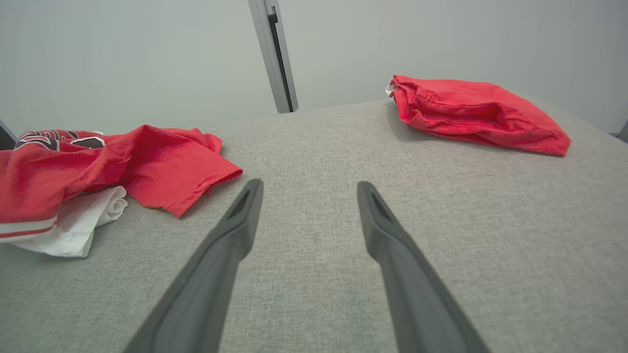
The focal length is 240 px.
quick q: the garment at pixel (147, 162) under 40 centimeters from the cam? Yep.
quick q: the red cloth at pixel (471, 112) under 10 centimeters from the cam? Nope.
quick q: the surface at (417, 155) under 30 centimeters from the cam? Yep.
